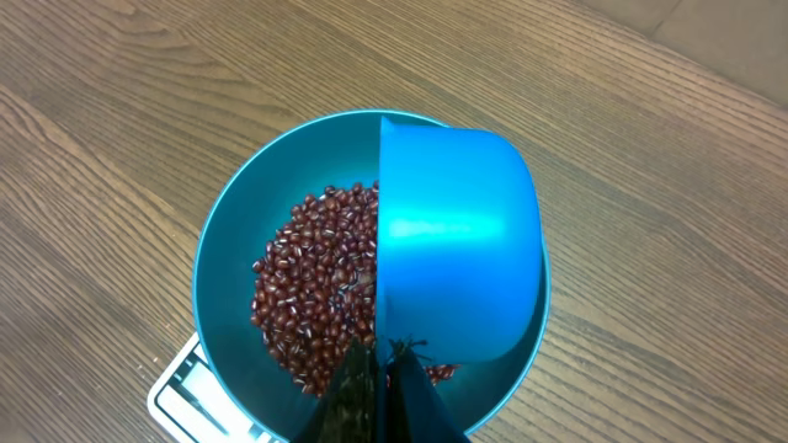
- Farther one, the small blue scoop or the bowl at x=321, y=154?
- the bowl
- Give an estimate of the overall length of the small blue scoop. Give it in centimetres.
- 7.3 centimetres
